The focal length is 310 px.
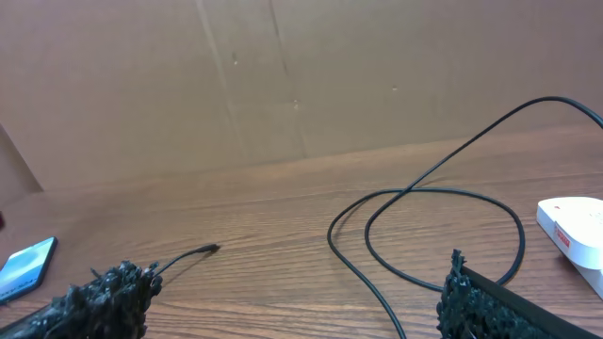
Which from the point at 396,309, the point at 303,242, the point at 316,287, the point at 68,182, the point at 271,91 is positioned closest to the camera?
the point at 396,309

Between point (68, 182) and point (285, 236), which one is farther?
point (68, 182)

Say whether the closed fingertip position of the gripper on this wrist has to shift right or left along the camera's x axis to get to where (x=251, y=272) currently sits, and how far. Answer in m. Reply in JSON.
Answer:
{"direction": "left", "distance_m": 0.059}

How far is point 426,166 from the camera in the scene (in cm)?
50.5

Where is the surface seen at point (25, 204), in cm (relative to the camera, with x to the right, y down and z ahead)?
(-75.2, 10.1, 83.4)

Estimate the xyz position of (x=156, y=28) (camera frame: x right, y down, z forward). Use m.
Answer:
(-0.286, -0.281, 0.611)

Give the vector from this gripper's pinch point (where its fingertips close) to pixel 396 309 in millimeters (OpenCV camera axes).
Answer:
(91, 98, 190)

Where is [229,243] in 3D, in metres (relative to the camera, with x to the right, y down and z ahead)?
(-0.101, 0.109, 0.444)

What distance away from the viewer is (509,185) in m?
0.407

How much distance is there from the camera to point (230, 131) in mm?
676

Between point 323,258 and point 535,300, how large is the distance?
0.205m

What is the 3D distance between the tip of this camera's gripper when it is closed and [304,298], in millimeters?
249

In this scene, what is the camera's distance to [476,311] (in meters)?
0.079

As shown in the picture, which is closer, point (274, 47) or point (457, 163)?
point (457, 163)

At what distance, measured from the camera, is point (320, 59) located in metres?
0.569

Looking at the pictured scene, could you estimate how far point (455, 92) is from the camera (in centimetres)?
54.2

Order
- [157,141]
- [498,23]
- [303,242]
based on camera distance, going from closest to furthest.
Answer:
[303,242]
[498,23]
[157,141]

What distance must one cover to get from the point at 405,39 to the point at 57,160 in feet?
3.025

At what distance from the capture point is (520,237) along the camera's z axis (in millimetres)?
321

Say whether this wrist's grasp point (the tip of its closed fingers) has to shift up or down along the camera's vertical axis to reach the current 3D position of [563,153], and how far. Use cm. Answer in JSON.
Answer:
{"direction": "up", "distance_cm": 5.6}

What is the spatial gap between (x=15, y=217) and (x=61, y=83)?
14.06 inches

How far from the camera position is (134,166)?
0.780 meters

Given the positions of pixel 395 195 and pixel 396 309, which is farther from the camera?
pixel 395 195

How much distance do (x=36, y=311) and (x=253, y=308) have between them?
0.320m

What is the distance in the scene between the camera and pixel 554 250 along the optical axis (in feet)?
0.985

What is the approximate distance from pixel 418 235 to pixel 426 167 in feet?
0.572

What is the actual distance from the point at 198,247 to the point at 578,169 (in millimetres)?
537
